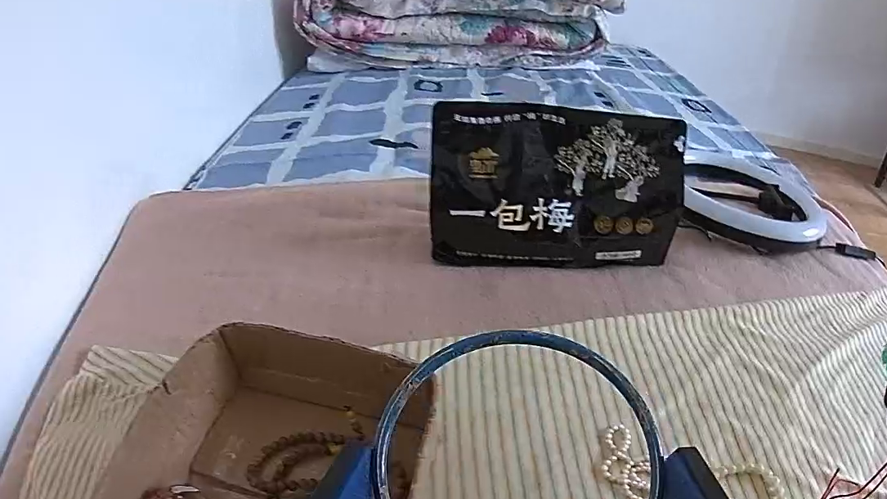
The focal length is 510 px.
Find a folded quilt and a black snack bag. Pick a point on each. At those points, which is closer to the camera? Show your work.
Folded quilt: pixel (458, 3), depth: about 94.7 cm
Black snack bag: pixel (556, 195), depth: about 44.5 cm
Depths: 44.5 < 94.7
Answer: black snack bag
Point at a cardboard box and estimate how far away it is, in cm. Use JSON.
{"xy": [287, 353], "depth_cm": 30.6}
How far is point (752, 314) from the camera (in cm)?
44.4
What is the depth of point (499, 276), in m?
0.463
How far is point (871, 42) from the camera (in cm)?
143.0
